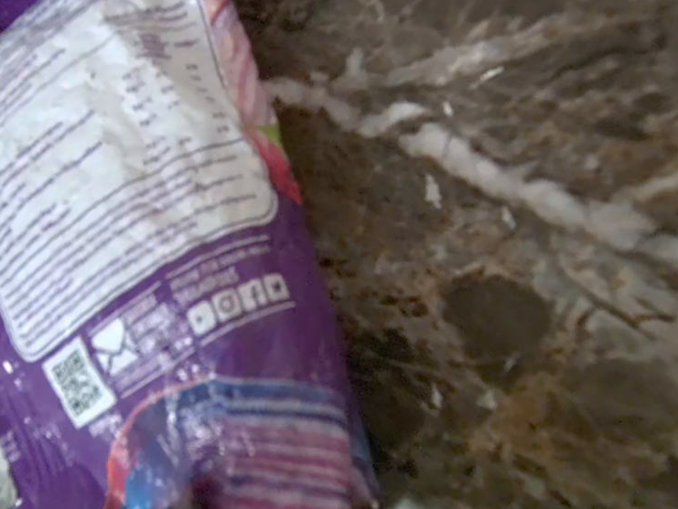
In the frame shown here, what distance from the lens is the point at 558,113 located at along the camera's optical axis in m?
0.095

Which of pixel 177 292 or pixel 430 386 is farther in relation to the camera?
pixel 430 386

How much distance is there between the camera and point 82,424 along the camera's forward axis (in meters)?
0.094

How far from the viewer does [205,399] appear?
86 millimetres

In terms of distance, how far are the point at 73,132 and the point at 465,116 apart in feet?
0.208

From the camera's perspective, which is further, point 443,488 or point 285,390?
point 443,488

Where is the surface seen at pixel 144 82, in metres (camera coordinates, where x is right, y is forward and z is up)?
(-0.031, 0.092, 0.025)

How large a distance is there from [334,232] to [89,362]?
47mm

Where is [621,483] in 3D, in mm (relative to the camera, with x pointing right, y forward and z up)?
(40, 99, -31)

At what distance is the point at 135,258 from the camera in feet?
0.293

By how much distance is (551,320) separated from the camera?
0.100 metres

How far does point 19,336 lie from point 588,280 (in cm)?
9.0

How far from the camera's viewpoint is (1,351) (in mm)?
101

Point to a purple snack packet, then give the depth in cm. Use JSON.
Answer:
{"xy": [113, 175], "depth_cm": 9.1}

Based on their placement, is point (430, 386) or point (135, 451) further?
point (430, 386)

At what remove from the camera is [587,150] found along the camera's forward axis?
94 millimetres

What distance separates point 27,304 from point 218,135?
41 mm

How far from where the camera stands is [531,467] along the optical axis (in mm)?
104
